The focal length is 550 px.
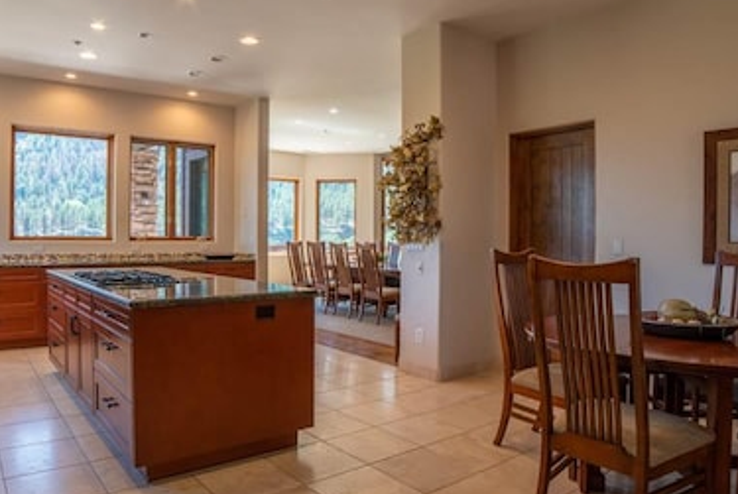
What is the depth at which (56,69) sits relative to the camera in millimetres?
5336

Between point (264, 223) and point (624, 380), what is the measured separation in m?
4.86

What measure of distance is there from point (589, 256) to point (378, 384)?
195 cm

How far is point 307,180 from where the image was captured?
1178cm

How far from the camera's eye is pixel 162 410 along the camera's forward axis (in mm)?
2553

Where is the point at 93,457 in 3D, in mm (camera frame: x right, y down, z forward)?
(-1461, 1109, 2815)

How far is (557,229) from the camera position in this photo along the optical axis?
15.9 ft

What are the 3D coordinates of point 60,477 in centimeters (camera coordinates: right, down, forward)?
(-150, 112, 257)

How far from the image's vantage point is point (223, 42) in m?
4.75

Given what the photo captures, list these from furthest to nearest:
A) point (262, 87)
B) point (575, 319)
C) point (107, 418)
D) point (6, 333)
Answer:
point (262, 87), point (6, 333), point (107, 418), point (575, 319)

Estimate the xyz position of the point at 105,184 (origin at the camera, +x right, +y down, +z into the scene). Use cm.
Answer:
(-310, -74, 617)

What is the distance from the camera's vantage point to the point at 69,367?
3.69 metres

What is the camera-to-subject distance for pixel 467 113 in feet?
15.6

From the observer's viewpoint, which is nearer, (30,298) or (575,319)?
(575,319)

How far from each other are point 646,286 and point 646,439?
7.84 ft

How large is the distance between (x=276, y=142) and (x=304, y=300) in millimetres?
7848

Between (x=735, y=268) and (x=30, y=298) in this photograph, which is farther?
(x=30, y=298)

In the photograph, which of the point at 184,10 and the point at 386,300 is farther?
the point at 386,300

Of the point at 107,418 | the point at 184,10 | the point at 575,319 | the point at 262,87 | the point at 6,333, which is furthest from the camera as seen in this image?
the point at 262,87

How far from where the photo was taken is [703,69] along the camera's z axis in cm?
388

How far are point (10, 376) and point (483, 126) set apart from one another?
444 cm

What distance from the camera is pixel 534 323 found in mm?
2262

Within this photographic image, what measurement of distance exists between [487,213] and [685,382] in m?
2.17
